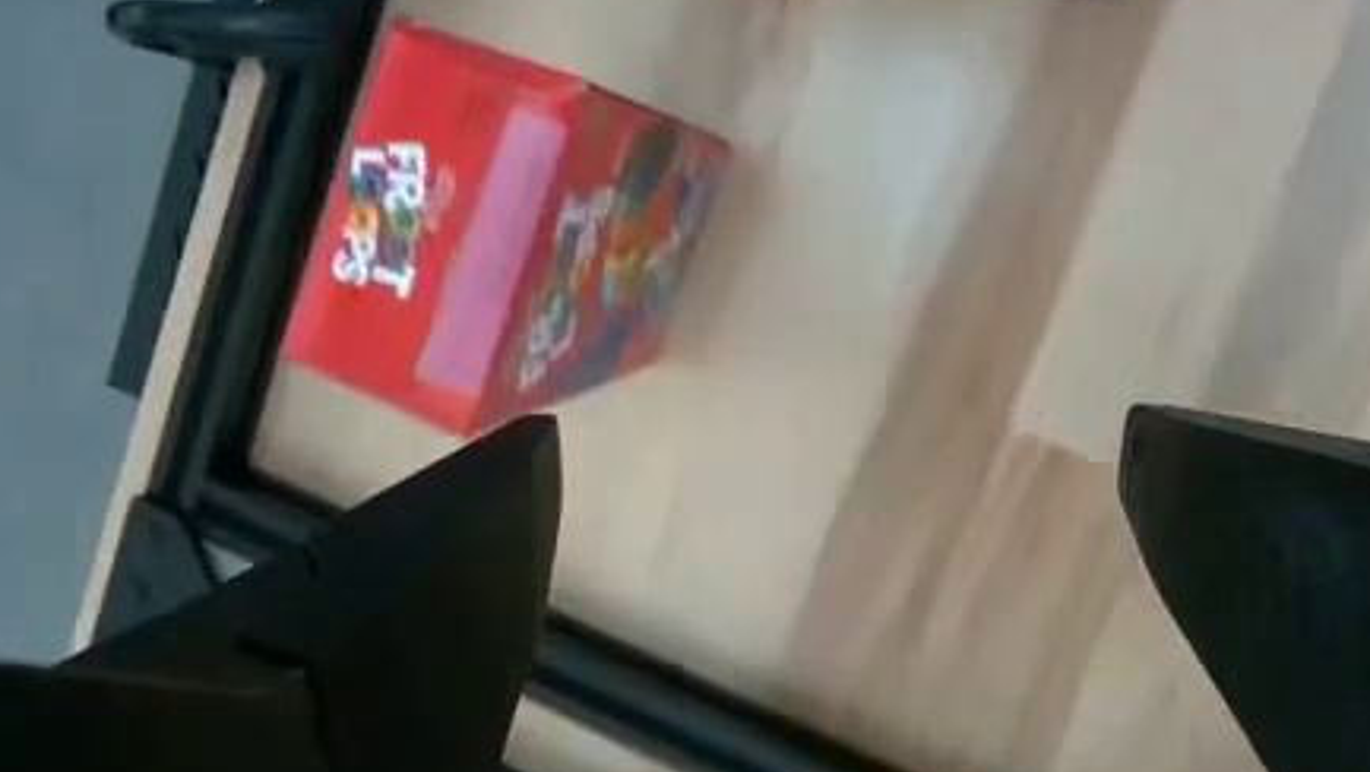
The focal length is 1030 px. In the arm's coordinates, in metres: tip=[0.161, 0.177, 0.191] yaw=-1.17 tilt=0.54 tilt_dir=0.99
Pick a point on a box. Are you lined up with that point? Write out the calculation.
Box: at (520, 197)
Where the gripper would land: (996, 407)
Gap right in the picture ≈ -0.076 m
Gap up in the picture ≈ 0.042 m
Picture right, in the arm's axes = (cos(yaw), sin(yaw)) = (cos(-1.17), sin(-1.17)) = (0.390, -0.921)
Picture up, in the arm's axes = (-sin(yaw), cos(yaw)) = (0.921, 0.390)
Move = gap right × picture right + gap up × picture up = -0.076 × (0.390, -0.921) + 0.042 × (0.921, 0.390) = (0.009, 0.086) m
Target = tip + move = (0.161, 0.177) + (0.009, 0.086) = (0.170, 0.263) m
Length of the move = √(0.009² + 0.086²) = 0.086 m
Lined up (within 0.02 m)? 0.086 ≥ 0.02, so no
